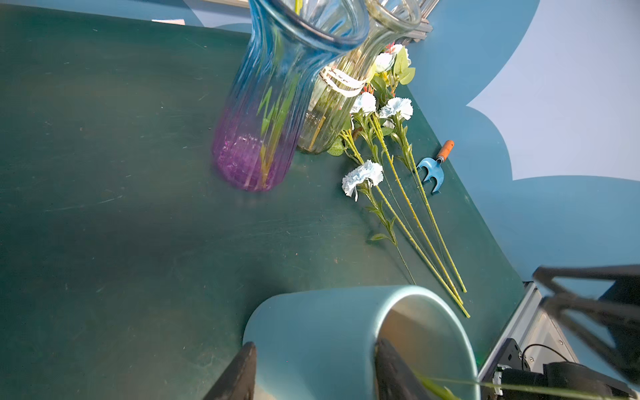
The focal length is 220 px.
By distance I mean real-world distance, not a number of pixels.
Prompt: Now find how far point (395, 207) is from point (465, 134). Roughly is fine.
Response: 0.33 m.

Prompt: Which is farther from the spot the photo was taken from, point (395, 207) or point (533, 251)?
Response: Point (533, 251).

Prompt: Measured from the camera, is point (465, 134) farther than point (228, 161)? True or false?
Response: True.

Prompt: How far is point (257, 223) from me, looking through this camera? Roughly is fine.
Response: 0.31 m.

Prompt: Find which of point (272, 185) and point (517, 344) lies farther from the camera.
Response: Point (517, 344).

